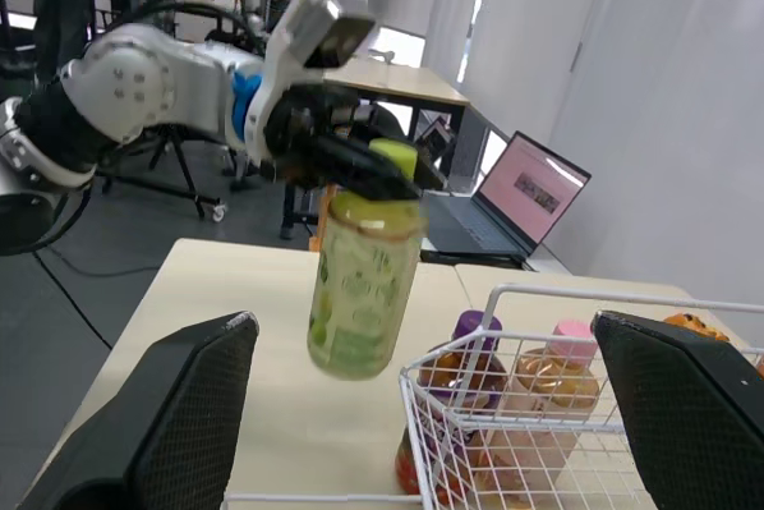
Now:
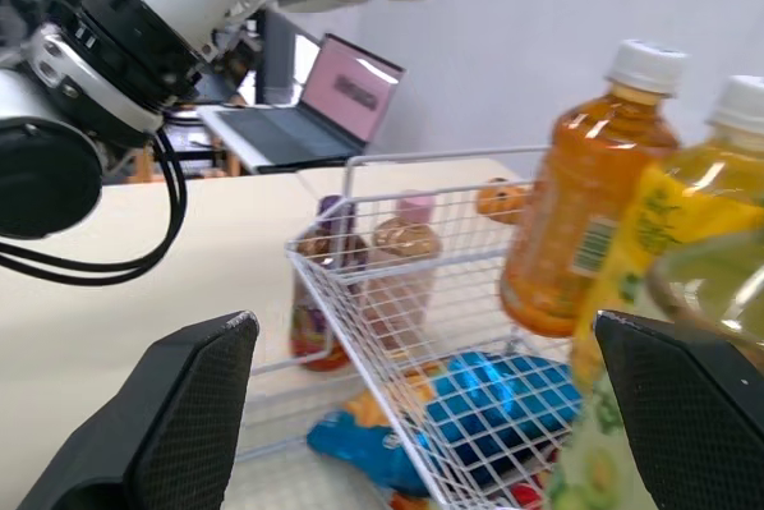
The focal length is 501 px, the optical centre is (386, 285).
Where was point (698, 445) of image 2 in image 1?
on the gripper
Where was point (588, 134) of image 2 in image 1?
out of view
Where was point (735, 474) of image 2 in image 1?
on the gripper
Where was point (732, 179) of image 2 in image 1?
out of view
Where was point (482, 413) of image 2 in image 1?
out of view
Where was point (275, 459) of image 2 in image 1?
out of view
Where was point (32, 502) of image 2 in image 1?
on the gripper
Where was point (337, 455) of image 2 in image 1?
out of view
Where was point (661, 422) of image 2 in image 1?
on the gripper
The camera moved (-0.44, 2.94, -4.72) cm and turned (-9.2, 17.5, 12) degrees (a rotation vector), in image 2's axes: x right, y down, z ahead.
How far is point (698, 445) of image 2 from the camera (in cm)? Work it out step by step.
Match in image 1: it moves with the camera, so can't triangulate
Depth by eye ≈ 7.1 cm
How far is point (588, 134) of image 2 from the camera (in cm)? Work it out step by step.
Match in image 1: out of view, so can't triangulate
Depth by eye ≈ 24.3 cm
